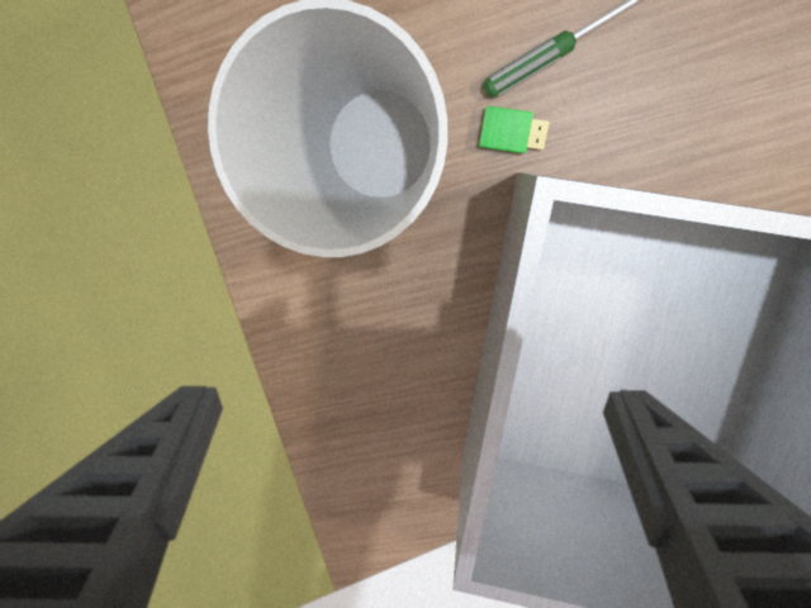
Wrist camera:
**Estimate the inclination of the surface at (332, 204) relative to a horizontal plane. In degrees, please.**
83

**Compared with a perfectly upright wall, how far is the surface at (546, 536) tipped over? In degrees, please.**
0

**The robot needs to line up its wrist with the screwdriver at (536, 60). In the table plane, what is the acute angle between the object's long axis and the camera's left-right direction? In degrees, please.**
30

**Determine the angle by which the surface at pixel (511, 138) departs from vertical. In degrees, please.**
90

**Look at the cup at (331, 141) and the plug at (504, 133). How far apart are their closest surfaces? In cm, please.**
2

